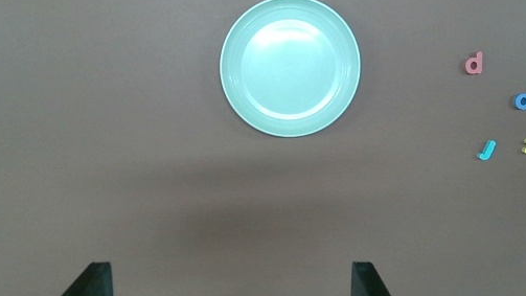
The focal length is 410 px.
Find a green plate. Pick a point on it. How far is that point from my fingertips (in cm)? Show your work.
Where the fingertips would meet: pixel (232, 270), depth ≈ 16.4 cm
Green plate: pixel (291, 52), depth ≈ 58.8 cm
Ahead = object depth − fingertip depth = 58.8 − 16.4 = 42.4 cm
Right of the fingertips ≈ 5.8 cm
Down from the fingertips ≈ -15.6 cm
Total distance = √(ahead² + right² + down²) = √(42.4² + 5.8² + (-15.6)²) = 45.5 cm
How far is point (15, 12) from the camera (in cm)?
57.6
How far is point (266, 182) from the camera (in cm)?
61.3
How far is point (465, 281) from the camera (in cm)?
63.9
